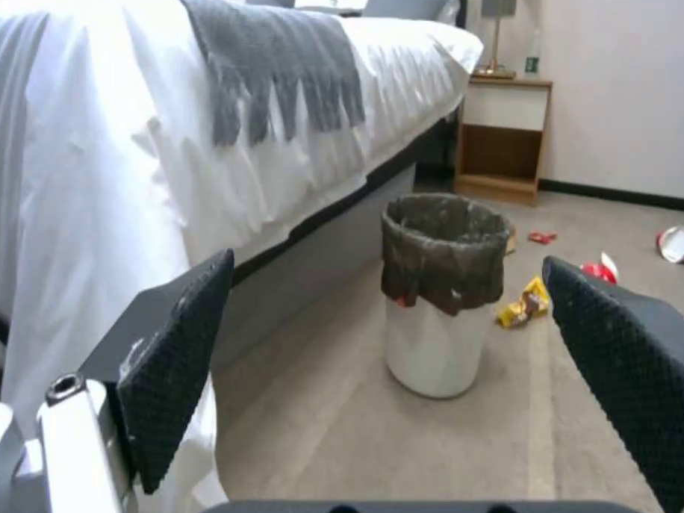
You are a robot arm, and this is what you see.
1. 100 cm: is the surface at column 172, row 48 farther than that from the camera? (yes/no)
no
2. Along the viewing direction, how far away is the surface at column 424, row 380, in centimeters? Just the number.
68.8
3. Estimate how far from the lens the surface at column 135, row 139 is. Use centimeters. Just the number.
37.0
4. depth check: the surface at column 652, row 55 beyond the surface at column 597, row 193? (yes/no)
no
5. From this vantage point, how far off is the surface at column 439, row 442, in centimeters? Just the number.
62.2
